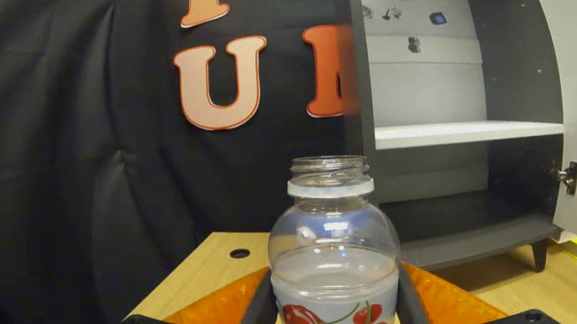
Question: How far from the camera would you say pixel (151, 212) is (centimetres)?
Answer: 90.3 cm.

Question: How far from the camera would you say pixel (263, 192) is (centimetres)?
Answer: 85.7 cm.

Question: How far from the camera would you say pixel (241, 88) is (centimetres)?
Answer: 80.5 cm.

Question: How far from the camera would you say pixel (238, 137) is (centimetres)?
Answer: 83.6 cm.

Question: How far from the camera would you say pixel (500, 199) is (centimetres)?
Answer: 47.6 cm.

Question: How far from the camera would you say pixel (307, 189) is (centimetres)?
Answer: 11.1 cm.

